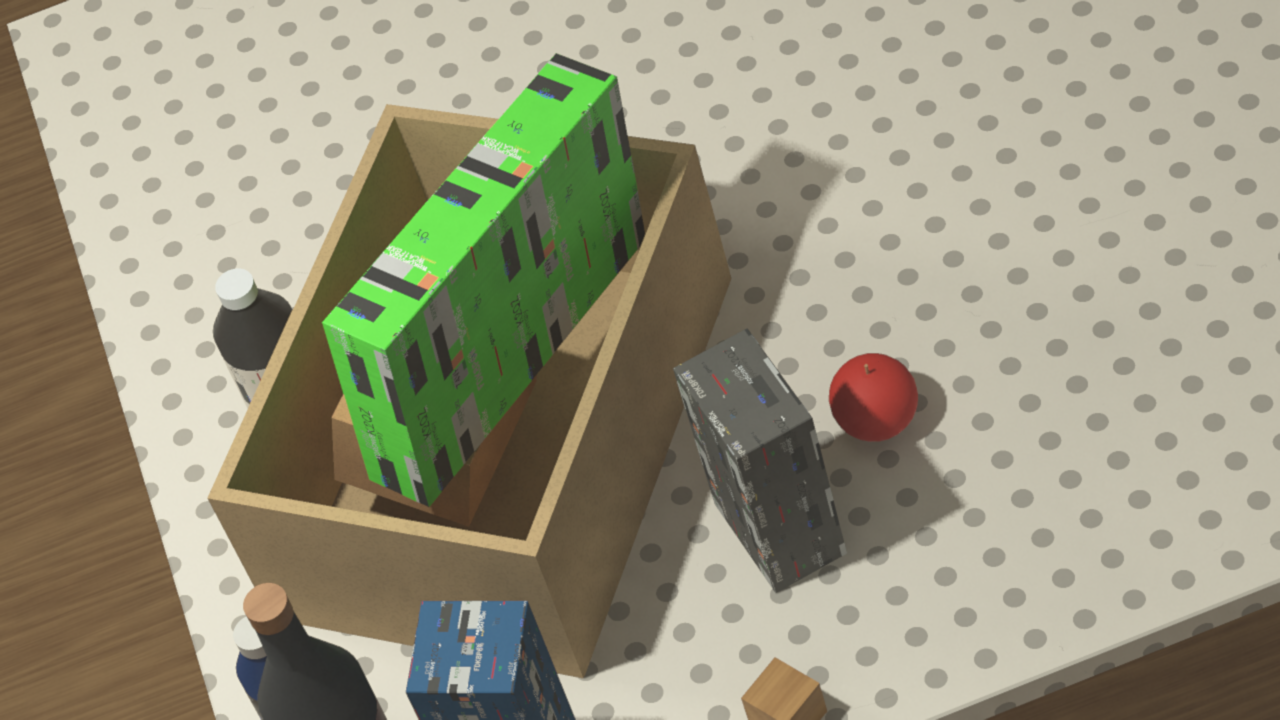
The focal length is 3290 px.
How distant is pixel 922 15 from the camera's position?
2.777 metres

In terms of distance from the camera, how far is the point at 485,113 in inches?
110.41

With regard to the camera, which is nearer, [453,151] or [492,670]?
[492,670]

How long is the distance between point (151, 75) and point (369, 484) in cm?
57.8

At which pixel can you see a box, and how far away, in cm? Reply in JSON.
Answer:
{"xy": [761, 459], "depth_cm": 233.6}

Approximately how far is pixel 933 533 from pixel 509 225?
16.04 inches

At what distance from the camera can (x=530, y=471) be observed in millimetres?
2570

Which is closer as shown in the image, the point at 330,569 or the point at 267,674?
the point at 267,674

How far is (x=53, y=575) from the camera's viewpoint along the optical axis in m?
3.561

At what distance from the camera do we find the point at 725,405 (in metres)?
2.350

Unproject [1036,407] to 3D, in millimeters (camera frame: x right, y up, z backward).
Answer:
(304, -36, -2519)

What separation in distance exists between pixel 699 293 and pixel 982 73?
0.336m

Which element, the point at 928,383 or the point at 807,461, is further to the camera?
the point at 928,383

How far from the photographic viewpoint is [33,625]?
352.7cm

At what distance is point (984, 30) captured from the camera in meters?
2.754

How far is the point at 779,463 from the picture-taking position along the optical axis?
2.350 meters

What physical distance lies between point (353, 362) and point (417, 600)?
8.89 inches

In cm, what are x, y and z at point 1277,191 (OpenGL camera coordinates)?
(50.4, 13.3, -259.7)
